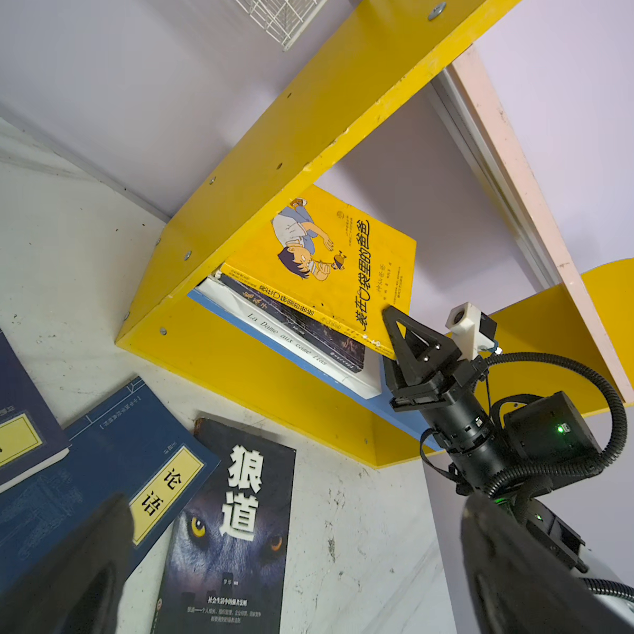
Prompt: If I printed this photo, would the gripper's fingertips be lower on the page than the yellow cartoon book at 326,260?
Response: Yes.

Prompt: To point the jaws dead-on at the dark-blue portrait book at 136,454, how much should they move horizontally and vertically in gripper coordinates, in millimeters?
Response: 163 millimeters left / 193 millimeters down.

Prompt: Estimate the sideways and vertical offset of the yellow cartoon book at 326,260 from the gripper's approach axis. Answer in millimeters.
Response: 32 millimeters right / 38 millimeters down.

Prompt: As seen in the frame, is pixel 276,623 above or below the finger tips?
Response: Below.

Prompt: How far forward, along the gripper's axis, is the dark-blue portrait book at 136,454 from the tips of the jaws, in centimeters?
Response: ~20.2 centimeters.

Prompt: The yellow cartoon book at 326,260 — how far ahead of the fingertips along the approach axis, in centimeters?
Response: ~30.6 centimeters.

